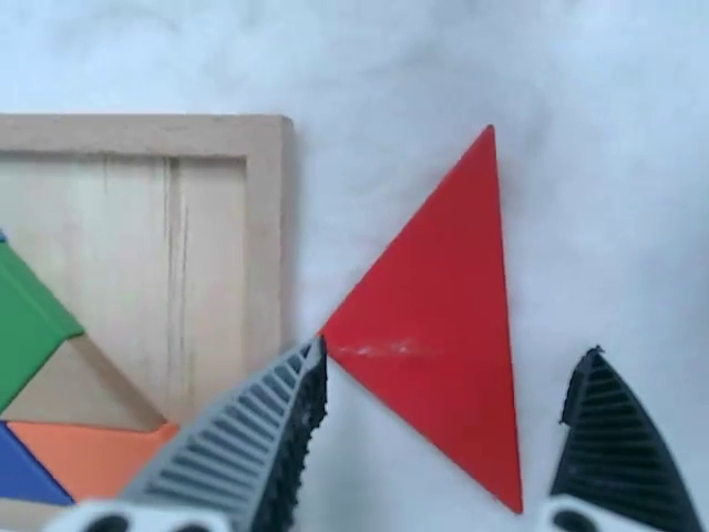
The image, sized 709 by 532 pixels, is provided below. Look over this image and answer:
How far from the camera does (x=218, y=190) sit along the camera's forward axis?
0.441ft

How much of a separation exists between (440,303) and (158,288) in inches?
3.08

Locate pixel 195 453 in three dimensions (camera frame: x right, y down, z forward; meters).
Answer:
(-0.027, 0.032, 0.087)

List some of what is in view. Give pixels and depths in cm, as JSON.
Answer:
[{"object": "tray", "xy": [266, 222], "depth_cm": 13.0}, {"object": "red triangle", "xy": [442, 309], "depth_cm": 12.1}]

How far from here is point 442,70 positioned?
0.123 meters

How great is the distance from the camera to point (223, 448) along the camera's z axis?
8.8 centimetres

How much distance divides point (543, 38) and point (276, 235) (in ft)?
0.262

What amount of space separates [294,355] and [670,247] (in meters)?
0.091

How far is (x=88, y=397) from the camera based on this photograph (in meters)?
0.141

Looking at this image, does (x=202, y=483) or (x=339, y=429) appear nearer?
(x=202, y=483)

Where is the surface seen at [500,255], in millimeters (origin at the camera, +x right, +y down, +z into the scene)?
(34, -3, 118)

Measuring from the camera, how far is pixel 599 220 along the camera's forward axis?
0.392 ft

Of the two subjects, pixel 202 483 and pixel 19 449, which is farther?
pixel 19 449

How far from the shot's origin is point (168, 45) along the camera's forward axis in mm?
135

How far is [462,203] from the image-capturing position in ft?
0.391

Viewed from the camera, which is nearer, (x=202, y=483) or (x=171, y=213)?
(x=202, y=483)

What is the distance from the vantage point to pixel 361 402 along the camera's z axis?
13.5 centimetres
